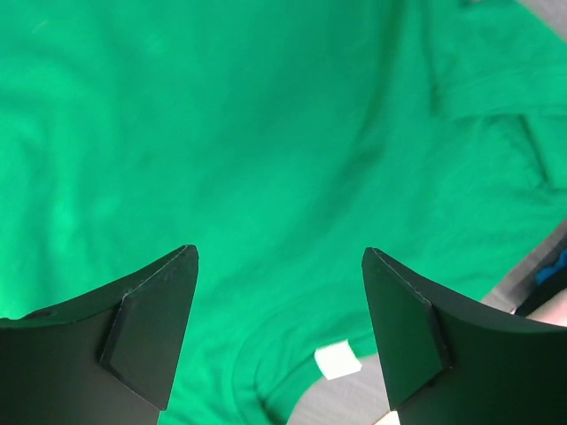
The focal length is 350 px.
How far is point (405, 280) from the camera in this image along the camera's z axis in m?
0.10

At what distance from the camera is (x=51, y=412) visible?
2.46 inches

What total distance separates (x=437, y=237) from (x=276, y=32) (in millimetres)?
178

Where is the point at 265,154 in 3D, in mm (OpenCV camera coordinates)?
(-13, -37, 223)

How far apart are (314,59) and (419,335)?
0.17 m

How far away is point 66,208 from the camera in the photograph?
0.23 m

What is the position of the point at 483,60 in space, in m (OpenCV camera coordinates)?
(0.120, -0.092, 0.207)

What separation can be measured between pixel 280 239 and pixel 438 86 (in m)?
0.14

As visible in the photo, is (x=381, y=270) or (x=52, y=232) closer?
(x=381, y=270)

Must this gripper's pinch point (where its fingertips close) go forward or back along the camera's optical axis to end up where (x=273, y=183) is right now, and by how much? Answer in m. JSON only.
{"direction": "forward", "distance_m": 0.082}

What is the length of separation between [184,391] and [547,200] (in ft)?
1.05

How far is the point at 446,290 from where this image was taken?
0.09 metres

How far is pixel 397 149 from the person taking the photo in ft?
0.74

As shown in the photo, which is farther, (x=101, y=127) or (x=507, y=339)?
(x=101, y=127)

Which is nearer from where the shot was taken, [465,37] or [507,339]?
[507,339]

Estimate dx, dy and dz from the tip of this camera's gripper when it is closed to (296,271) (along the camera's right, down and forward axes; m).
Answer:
(0.011, 0.026, 0.110)

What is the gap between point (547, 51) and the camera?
0.21 meters

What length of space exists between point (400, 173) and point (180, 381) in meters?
0.24

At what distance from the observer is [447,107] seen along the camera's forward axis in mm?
218

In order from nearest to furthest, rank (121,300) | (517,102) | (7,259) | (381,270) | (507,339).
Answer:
(507,339) < (121,300) < (381,270) < (517,102) < (7,259)

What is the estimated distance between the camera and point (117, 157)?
0.22 metres

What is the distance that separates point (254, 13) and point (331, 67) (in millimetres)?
53

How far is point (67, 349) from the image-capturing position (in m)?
0.06

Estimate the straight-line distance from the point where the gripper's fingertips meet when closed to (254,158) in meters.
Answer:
0.09

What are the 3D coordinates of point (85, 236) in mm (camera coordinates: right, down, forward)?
(-138, 17, 238)

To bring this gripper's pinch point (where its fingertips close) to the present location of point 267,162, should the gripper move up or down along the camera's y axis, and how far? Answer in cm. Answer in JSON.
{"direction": "up", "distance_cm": 5.0}

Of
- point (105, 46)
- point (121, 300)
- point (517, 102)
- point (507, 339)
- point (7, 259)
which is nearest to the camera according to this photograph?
point (507, 339)
